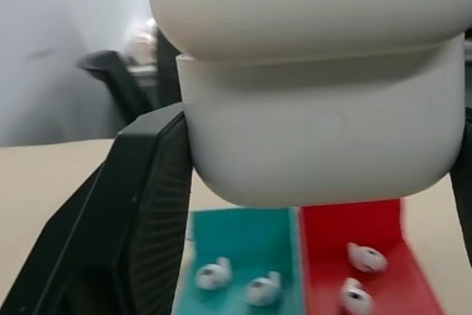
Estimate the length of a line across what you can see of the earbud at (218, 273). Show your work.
True size ~ 2.4 cm
Edge pixels: (197, 273), (231, 273)
Size in the image = 231 - 197 = 34 px
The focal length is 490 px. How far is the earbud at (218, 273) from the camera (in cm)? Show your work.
Depth = focal length * true size / size in the image = 490 * 2.4 / 34 = 34.6 cm
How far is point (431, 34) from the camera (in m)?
0.077
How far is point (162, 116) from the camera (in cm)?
9.1
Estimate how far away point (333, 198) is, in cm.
8.8
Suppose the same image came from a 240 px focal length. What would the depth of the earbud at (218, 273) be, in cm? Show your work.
Depth = focal length * true size / size in the image = 240 * 2.4 / 34 = 16.9 cm
